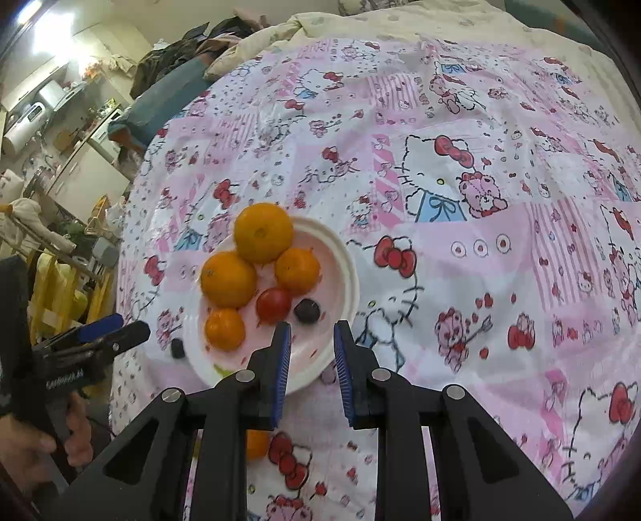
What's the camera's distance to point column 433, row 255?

19.6 centimetres.

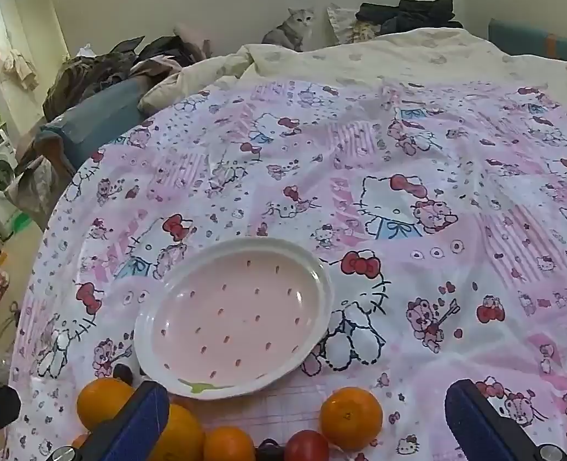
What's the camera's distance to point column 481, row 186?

36.2 centimetres.

